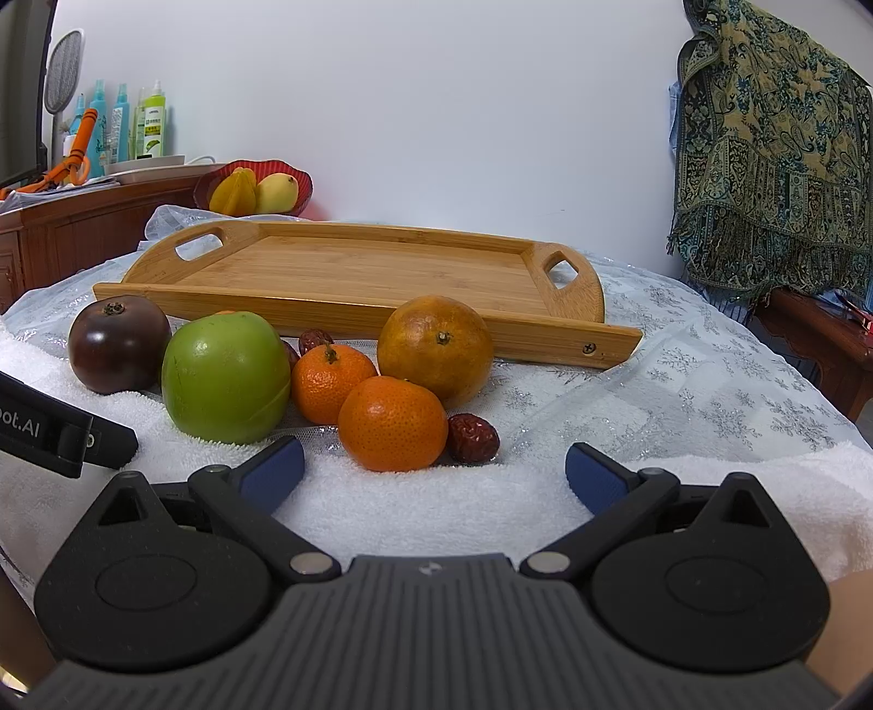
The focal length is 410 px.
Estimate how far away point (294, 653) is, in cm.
3.7
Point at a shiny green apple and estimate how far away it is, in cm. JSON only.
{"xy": [225, 373], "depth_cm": 13.8}
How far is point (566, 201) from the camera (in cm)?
72.7
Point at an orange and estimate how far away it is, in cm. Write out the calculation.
Position in the image: (392, 422)
Opposite edges: (339, 424), (447, 424)
Size in the image = 447 - 339 = 108 px
True size ~ 4.0 cm
Depth = focal length * true size / size in the image = 410 * 4.0 / 108 = 15.2 cm
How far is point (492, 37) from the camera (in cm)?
60.8
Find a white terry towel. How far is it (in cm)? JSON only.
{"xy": [510, 509], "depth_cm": 12.5}
